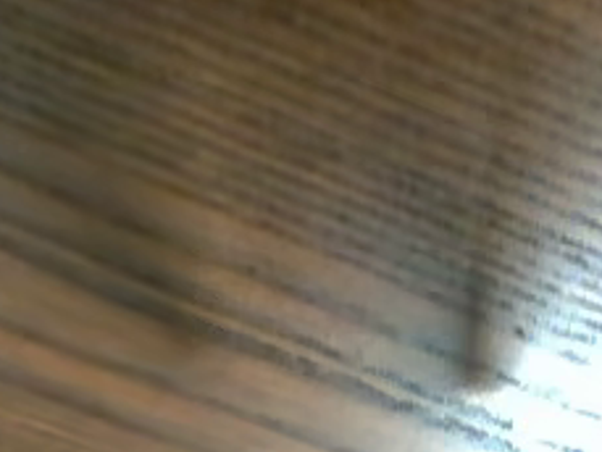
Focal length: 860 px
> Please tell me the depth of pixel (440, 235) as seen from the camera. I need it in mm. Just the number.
95
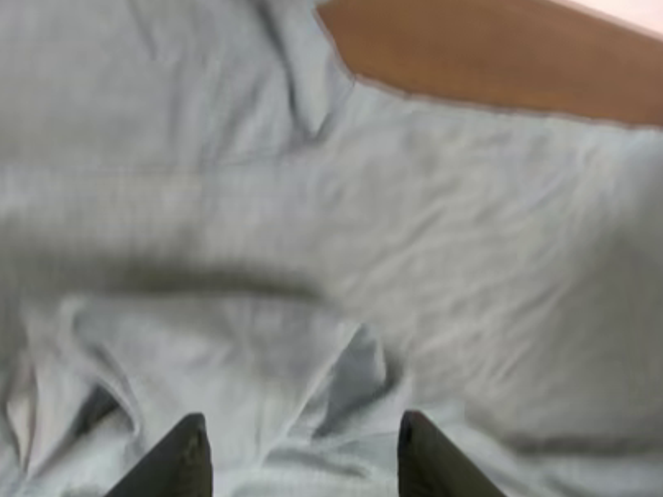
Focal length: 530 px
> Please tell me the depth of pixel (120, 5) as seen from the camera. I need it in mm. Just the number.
246
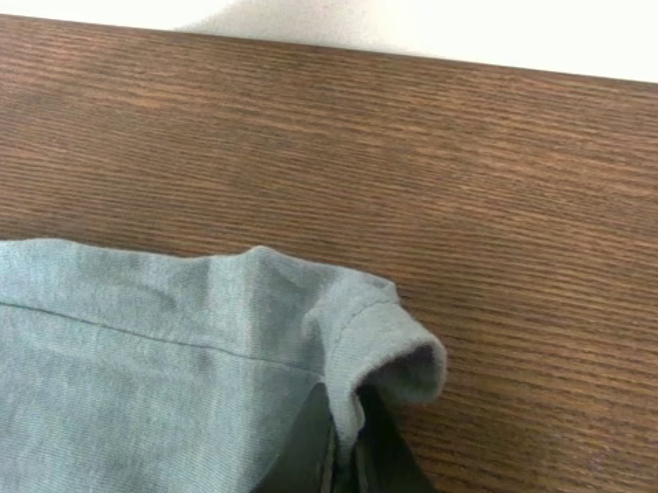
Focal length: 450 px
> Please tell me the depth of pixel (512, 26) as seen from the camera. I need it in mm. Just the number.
126
